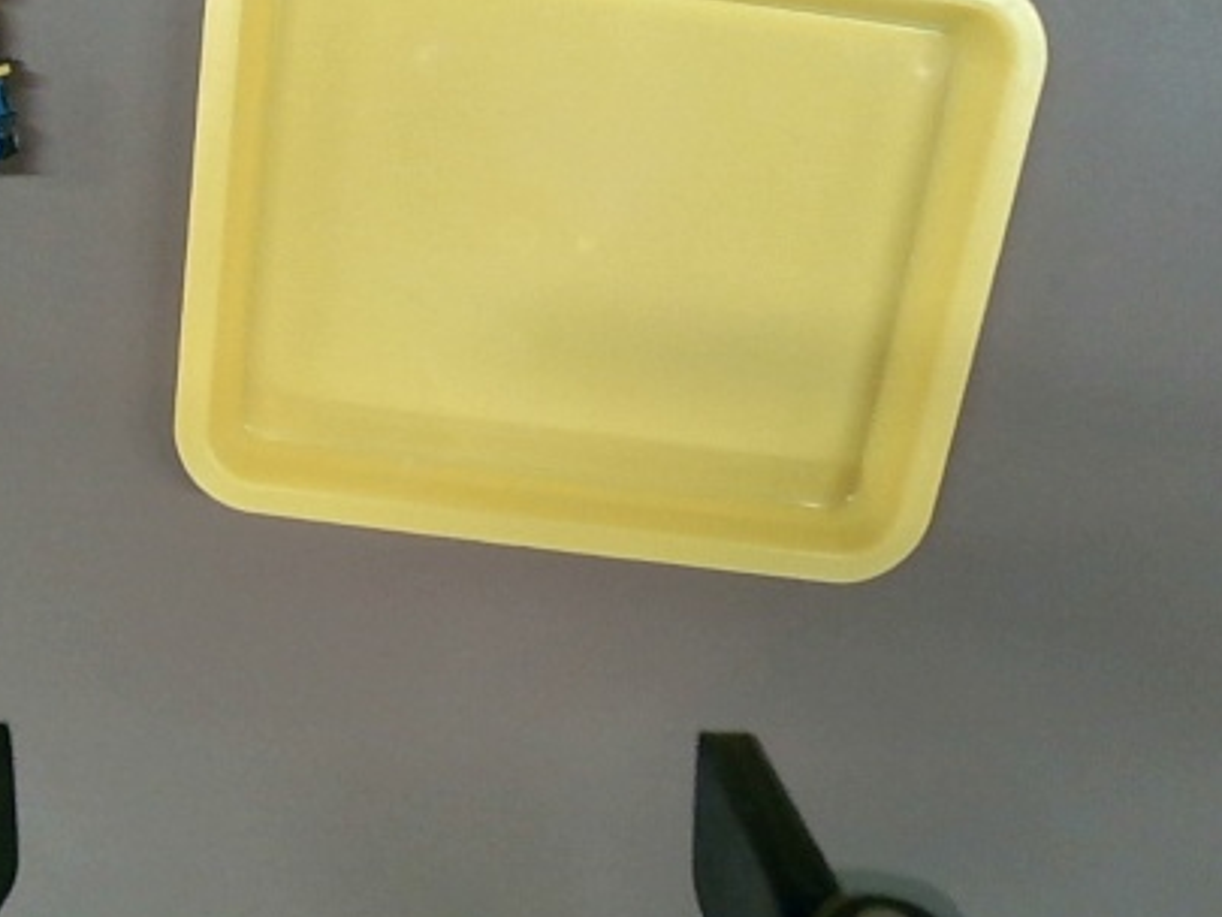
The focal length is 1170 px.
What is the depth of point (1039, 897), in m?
0.595
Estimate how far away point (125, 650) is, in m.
0.564
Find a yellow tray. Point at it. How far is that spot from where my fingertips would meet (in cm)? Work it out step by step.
Where the fingertips would meet: pixel (368, 761), depth: about 16.4 cm
Yellow tray: pixel (264, 212), depth: about 50.5 cm
Forward = object depth - fingertip depth = 50.5 - 16.4 = 34.1 cm
Right of the fingertips: about -6.7 cm
Down from the fingertips: about -11.3 cm
Distance = sqrt(forward^2 + right^2 + down^2) = sqrt(34.1^2 + (-6.7)^2 + (-11.3)^2) = 36.5 cm
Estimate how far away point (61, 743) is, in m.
0.578
